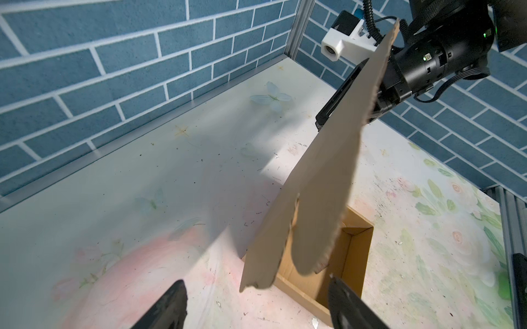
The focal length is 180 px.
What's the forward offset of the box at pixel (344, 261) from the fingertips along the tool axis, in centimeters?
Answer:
about 15.2 cm
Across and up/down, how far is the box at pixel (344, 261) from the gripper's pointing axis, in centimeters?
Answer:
14.6 cm right and 16.9 cm down
